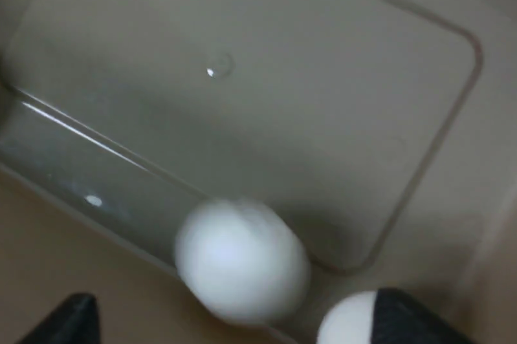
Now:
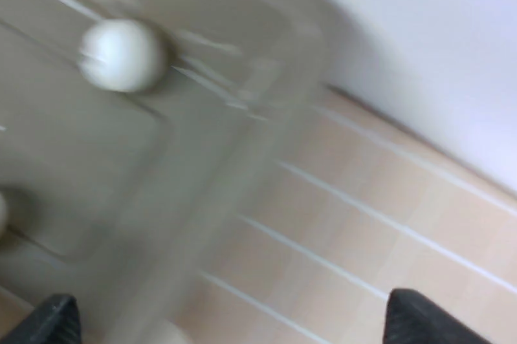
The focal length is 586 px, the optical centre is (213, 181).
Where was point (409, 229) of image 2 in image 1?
out of view
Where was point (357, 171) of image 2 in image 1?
out of view
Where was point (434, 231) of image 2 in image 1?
out of view
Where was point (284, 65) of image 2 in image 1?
out of view
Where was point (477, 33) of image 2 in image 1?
out of view
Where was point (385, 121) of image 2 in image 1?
out of view
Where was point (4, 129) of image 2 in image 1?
[226, 75]
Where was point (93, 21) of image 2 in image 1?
out of view
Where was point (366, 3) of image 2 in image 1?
out of view
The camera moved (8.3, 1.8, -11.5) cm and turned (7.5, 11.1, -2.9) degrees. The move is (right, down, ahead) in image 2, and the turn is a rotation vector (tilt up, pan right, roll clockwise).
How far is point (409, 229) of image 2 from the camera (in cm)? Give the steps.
Match in image 1: out of view, so can't triangulate
Depth ≈ 33.3 cm
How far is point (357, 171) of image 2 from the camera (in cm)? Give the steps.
Match in image 1: out of view, so can't triangulate
Depth ≈ 33.7 cm
